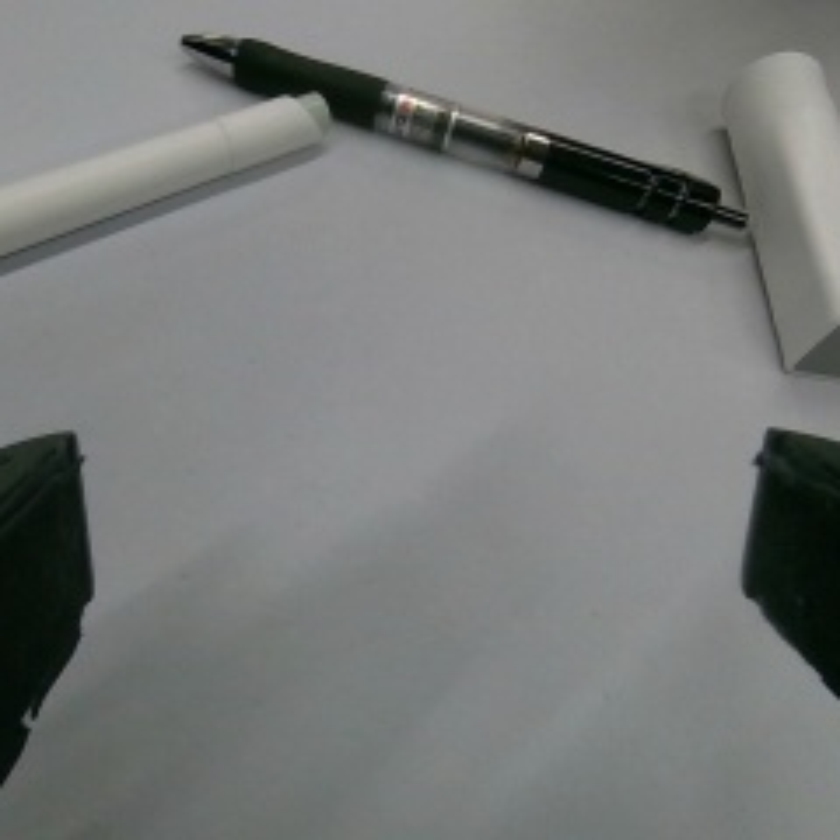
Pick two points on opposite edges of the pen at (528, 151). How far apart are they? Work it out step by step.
True span: about 14.7 cm
Edges: (182, 40), (745, 222)
Apparent span = sqrt((745 - 182)^2 + (222 - 40)^2) = 592 px
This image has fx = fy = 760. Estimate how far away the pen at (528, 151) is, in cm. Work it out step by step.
Depth = focal length * true span / apparent span = 760 * 14.7 / 592 = 18.9 cm
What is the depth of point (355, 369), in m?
0.155
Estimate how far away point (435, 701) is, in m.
0.123
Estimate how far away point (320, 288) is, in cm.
16.5
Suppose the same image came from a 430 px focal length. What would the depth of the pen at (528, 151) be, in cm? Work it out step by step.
Depth = focal length * true span / apparent span = 430 * 14.7 / 592 = 10.7 cm
